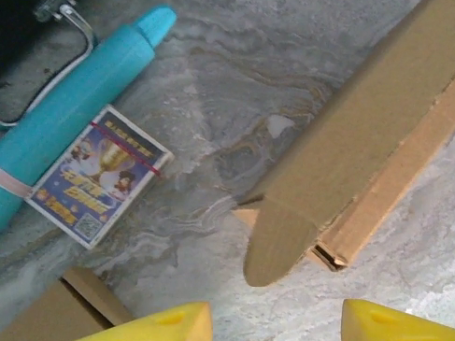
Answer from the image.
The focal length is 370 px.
<question>Were the wrist camera rolled upside down about its lens axis, would the small printed card pack at <104, 170> show up to the left or right of the blue pen at <0, 177>?</question>
<answer>left</answer>
<question>Going left to right through the image, is the blue pen at <0, 177> the first of the blue pen at <0, 177> and the small printed card pack at <104, 170> you would count?</question>
<answer>yes</answer>
<question>Suppose a fan blew on the cardboard at <343, 175> from the side that faces away from the centre of the picture. Which way would it get pushed, left or right?</question>
<answer>left</answer>
